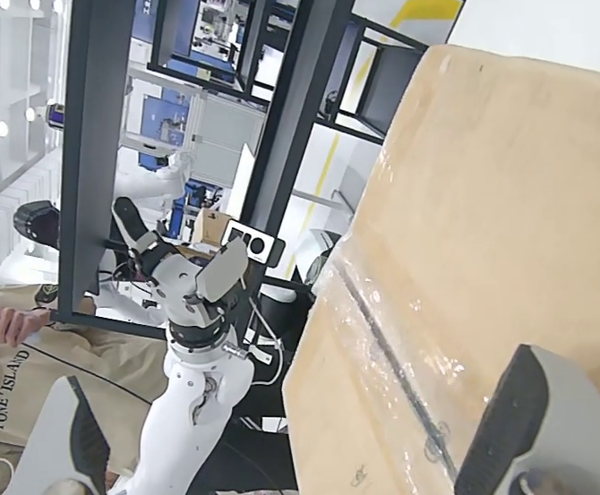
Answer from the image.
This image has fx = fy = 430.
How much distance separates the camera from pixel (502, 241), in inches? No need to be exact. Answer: 6 in
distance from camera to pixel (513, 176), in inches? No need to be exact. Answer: 6 in
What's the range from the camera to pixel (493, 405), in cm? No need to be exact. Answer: 9 cm
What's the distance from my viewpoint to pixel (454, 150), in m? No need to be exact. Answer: 0.19 m
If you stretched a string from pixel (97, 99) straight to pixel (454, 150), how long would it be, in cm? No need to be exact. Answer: 68 cm
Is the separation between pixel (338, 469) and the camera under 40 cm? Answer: yes
